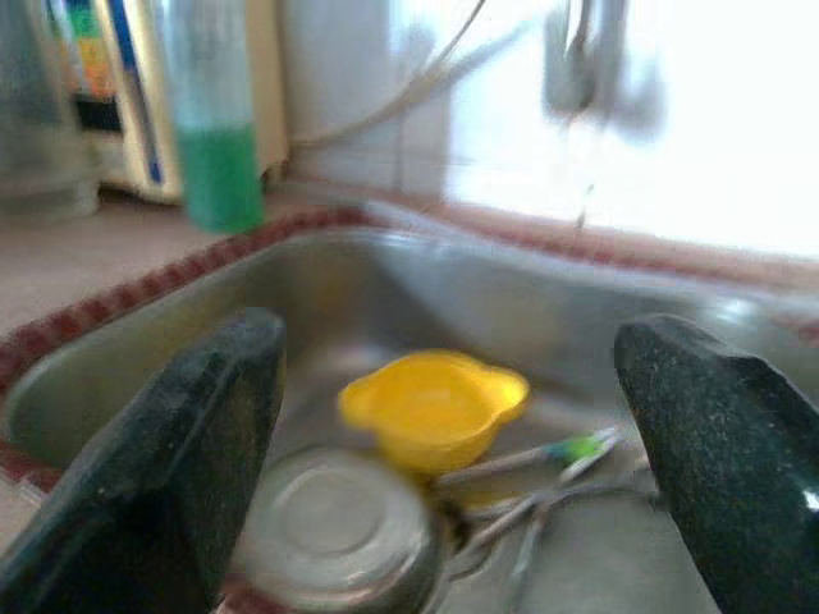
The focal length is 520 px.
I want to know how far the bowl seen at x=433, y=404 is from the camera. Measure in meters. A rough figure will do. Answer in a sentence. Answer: The z-distance from the camera to the bowl seen at x=433, y=404 is 0.39 meters.
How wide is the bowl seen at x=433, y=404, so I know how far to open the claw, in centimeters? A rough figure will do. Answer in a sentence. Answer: The width across the bowl seen at x=433, y=404 works out to 10 centimeters.
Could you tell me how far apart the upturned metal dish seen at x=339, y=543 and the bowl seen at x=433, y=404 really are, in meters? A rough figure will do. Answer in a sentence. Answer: The distance from the upturned metal dish seen at x=339, y=543 to the bowl seen at x=433, y=404 is 0.12 meters.
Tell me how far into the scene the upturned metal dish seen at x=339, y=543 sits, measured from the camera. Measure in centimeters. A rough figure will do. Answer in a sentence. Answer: The upturned metal dish seen at x=339, y=543 lies at roughly 31 centimeters from the camera.
